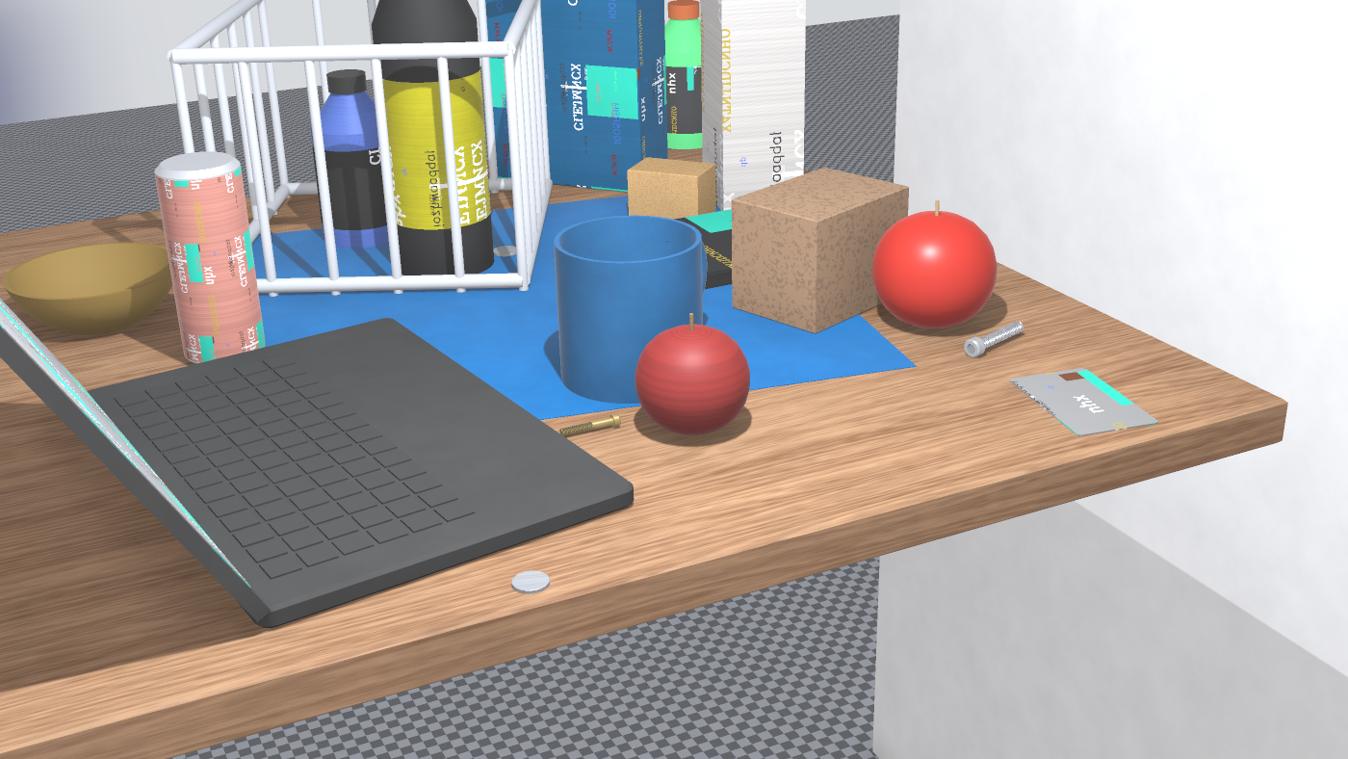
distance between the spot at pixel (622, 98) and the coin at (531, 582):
66 cm
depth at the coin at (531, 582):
76 cm
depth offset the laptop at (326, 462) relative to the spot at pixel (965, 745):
-93 cm
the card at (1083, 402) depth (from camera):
94 cm
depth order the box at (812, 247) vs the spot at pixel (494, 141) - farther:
the spot at pixel (494, 141)
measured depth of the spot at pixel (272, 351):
102 cm
